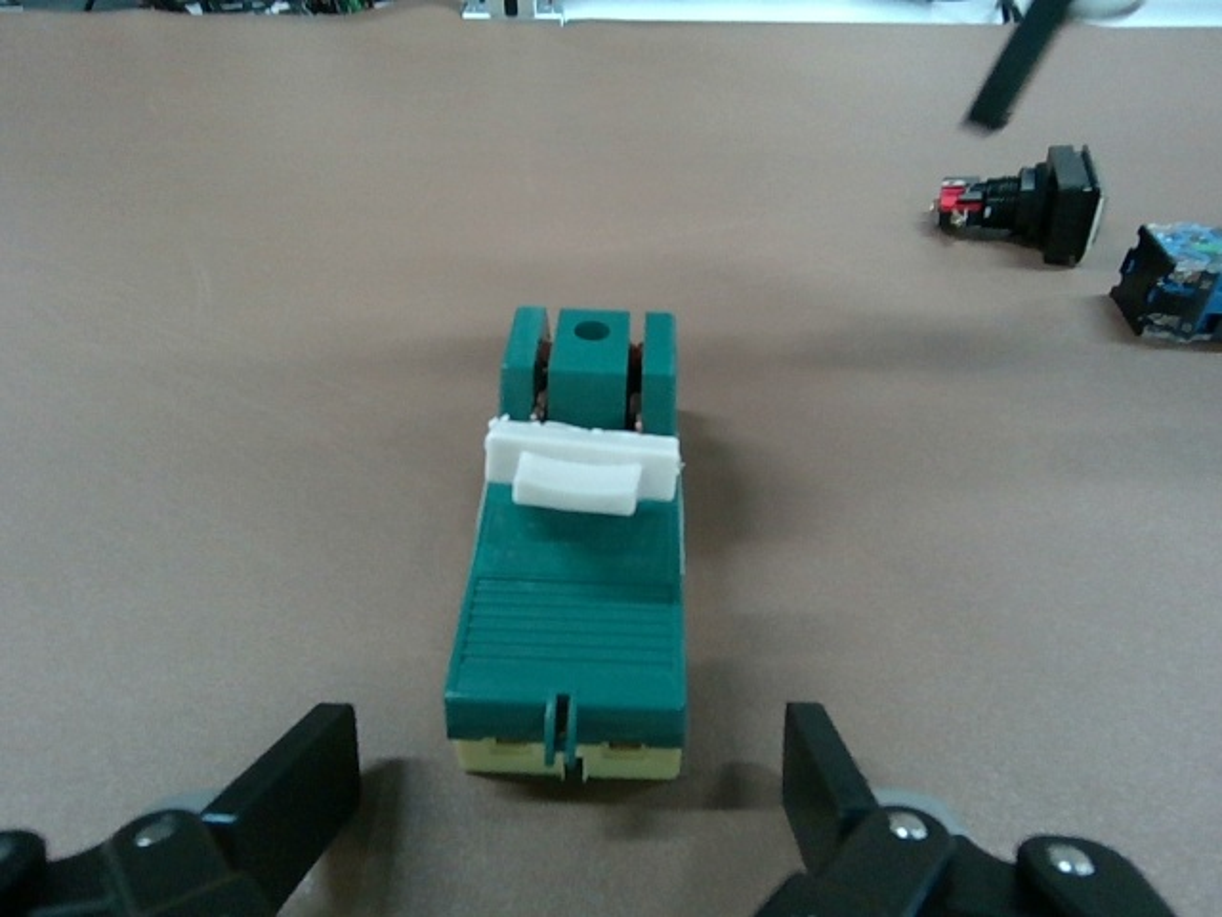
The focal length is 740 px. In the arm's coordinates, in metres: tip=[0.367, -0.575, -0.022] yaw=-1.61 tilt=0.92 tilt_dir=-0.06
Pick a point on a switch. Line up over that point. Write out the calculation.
Switch: pixel (569, 648)
Going straight down, the gripper lands at: (570, 746)
Offset right in the picture ≈ 0.001 m
Offset up in the picture ≈ -0.001 m
Picture right, in the arm's axes = (cos(yaw), sin(yaw)) = (cos(-1.61), sin(-1.61)) = (-0.039, -0.999)
Picture up, in the arm's axes = (-sin(yaw), cos(yaw)) = (0.999, -0.039)
Move = offset right * picture right + offset up * picture up = 0.001 * (-0.039, -0.999) + (-0.001) * (0.999, -0.039) = (-0.001, -0.001) m
New position = tip + move = (0.367, -0.575) + (-0.001, -0.001) = (0.366, -0.576) m
Distance to move = sqrt((-0.001)^2 + (-0.001)^2) = 0.001 m
Lined up before moving (within 0.02 m)? 0.001 < 0.02, so yes
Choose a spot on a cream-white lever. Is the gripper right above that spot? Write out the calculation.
Cream-white lever: pixel (579, 467)
Going straight down, the gripper lands at: (570, 746)
Offset right in the picture ≈ 0.002 m
Offset up in the picture ≈ 0.024 m
Picture right, in the arm's axes = (cos(yaw), sin(yaw)) = (cos(-1.61), sin(-1.61)) = (-0.039, -0.999)
Picture up, in the arm's axes = (-sin(yaw), cos(yaw)) = (0.999, -0.039)
Move = offset right * picture right + offset up * picture up = 0.002 * (-0.039, -0.999) + 0.024 * (0.999, -0.039) = (0.024, -0.003) m
New position = tip + move = (0.367, -0.575) + (0.024, -0.003) = (0.391, -0.578) m
Distance to move = sqrt(0.024^2 + (-0.003)^2) = 0.024 m
Lined up (within 0.02 m)? 0.024 >= 0.02, so no
